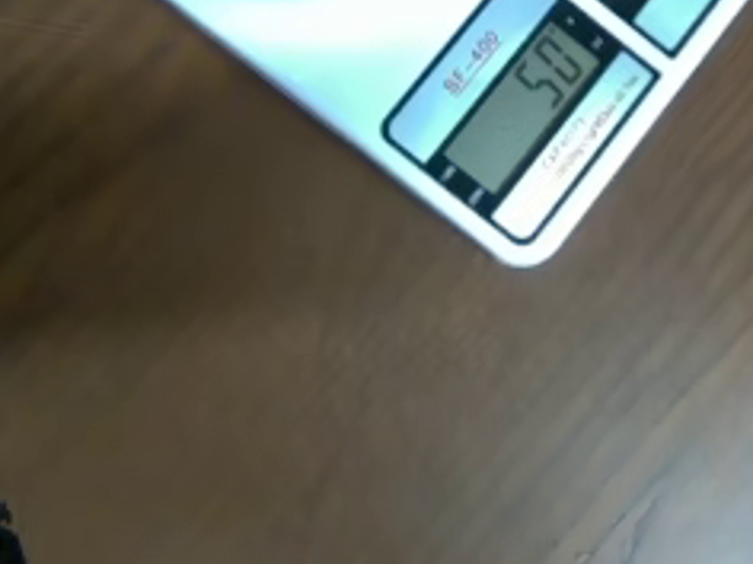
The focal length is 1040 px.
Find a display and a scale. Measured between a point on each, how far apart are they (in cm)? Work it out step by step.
Display: pixel (550, 71), depth ≈ 30.8 cm
Scale: pixel (480, 4), depth ≈ 30.7 cm
Offset in the image plane ≈ 2.9 cm
Depth offset = 30.8 − 30.7 = 0.1 cm
Total distance = √(offset in the image plane² + depth offset²) = √(2.9² + 0.1²) = 2.9 cm
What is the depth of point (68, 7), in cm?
32.4
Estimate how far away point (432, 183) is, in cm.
29.9
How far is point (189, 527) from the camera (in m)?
0.30
